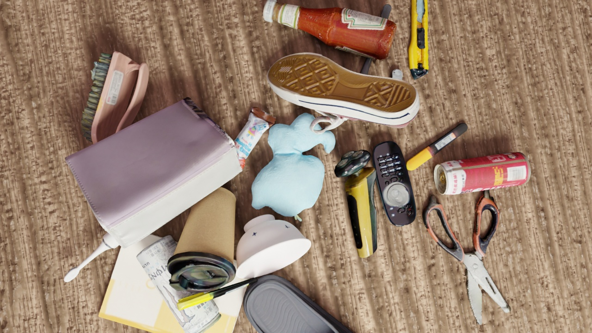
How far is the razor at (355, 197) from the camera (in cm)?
66.1
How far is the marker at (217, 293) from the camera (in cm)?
61.3
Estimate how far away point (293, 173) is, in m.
0.633
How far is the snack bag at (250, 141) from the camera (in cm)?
66.7
